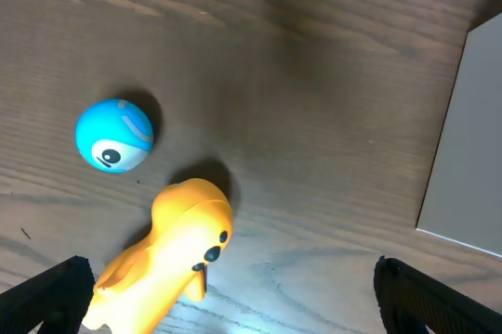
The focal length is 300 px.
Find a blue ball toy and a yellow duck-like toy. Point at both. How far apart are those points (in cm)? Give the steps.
Blue ball toy: pixel (114, 130), depth ≈ 22.0 cm
Yellow duck-like toy: pixel (154, 273), depth ≈ 21.0 cm
Offset across the image ≈ 10.6 cm
Depth offset = 22.0 - 21.0 = 1.0 cm
Straight-line distance = sqrt(offset across the image^2 + depth offset^2) = sqrt(10.6^2 + 1.0^2) = 10.6 cm
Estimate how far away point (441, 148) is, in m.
0.27
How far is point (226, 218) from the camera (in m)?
0.22
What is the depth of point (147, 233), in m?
0.28
